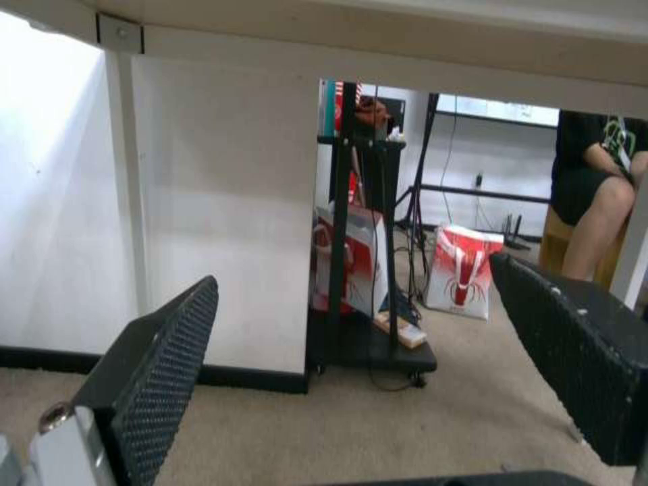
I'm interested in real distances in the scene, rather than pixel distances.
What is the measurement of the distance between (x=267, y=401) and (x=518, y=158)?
113.52 inches

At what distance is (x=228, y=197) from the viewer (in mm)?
847

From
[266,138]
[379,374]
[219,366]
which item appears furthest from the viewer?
[379,374]

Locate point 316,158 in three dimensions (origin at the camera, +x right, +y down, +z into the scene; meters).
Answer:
(-0.024, -0.171, 0.836)

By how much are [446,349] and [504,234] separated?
213.8 cm

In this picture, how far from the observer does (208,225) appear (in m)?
0.861

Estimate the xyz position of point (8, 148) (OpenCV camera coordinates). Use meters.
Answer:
(-0.805, -0.193, 0.814)

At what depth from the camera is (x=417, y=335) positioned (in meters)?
1.116

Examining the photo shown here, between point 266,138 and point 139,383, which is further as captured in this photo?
point 266,138

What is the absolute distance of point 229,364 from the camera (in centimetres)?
94.9

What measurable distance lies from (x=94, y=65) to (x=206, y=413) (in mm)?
710

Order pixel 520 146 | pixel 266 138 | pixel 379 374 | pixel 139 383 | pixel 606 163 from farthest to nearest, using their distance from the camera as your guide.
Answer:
1. pixel 520 146
2. pixel 606 163
3. pixel 379 374
4. pixel 266 138
5. pixel 139 383

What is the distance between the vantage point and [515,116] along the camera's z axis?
2588mm

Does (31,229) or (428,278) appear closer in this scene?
(31,229)

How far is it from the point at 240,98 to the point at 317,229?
42.1cm

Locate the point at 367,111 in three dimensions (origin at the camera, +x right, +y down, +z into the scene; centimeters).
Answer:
(12.2, -30.1, 96.1)

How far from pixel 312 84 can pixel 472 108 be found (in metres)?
2.172

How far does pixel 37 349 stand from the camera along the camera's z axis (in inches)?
36.65

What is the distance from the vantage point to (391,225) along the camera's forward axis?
1015 millimetres

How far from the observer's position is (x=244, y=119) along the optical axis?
2.652 feet

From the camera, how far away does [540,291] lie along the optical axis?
0.092 meters

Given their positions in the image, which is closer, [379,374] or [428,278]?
[379,374]

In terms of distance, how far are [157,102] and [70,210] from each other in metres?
0.332
